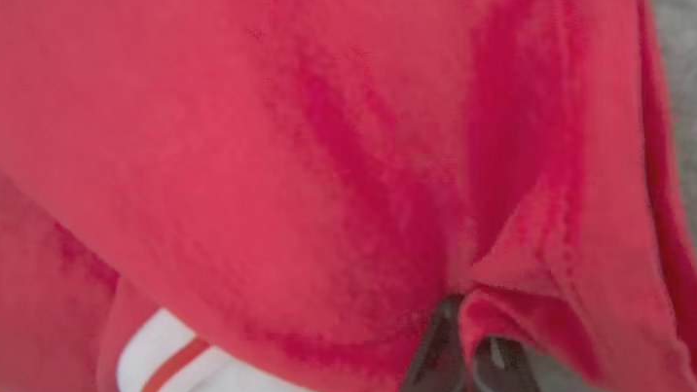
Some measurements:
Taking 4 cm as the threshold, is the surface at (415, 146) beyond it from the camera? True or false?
True
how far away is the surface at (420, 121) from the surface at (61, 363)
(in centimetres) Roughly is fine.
10 cm
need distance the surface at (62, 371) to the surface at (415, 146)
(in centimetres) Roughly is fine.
9 cm
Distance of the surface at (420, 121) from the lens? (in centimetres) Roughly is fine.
8 cm
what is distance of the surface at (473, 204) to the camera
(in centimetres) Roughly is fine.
8 cm
